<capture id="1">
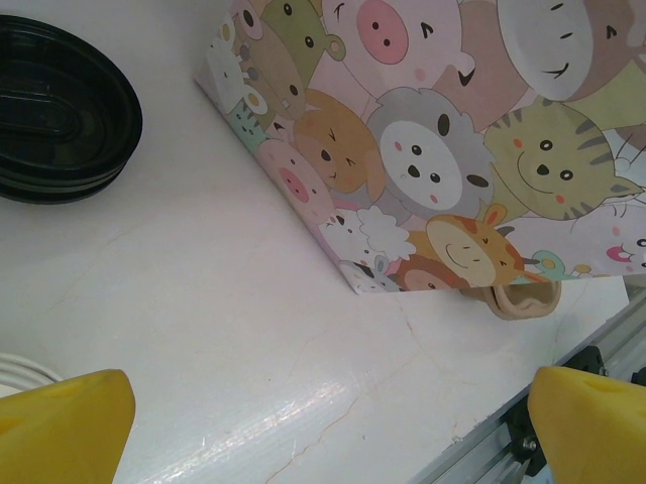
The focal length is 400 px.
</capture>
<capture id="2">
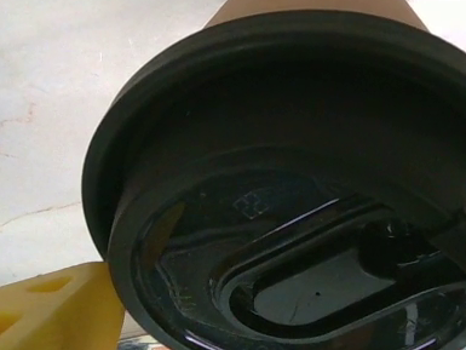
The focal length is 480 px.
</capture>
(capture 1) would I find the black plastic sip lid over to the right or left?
Left

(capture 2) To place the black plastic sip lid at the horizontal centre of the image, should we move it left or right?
Left

